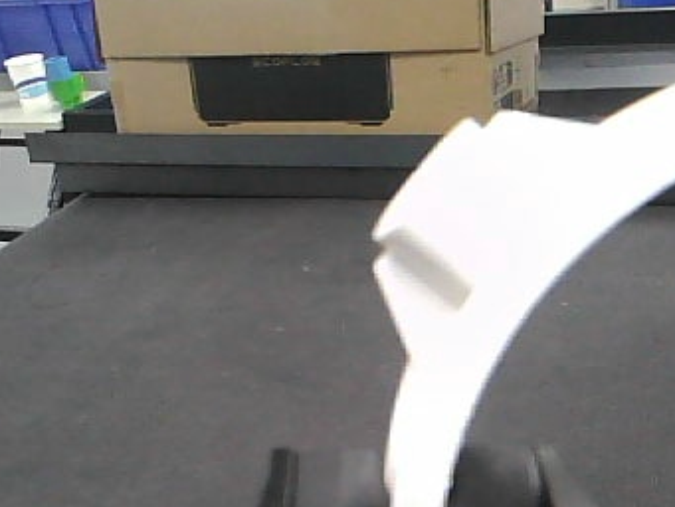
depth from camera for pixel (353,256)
about 98.3 cm

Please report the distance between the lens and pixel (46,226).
about 115.5 cm

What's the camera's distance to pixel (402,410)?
about 9.9 cm

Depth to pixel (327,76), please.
about 108.0 cm

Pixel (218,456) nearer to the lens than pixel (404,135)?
yes

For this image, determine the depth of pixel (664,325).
about 78.3 cm

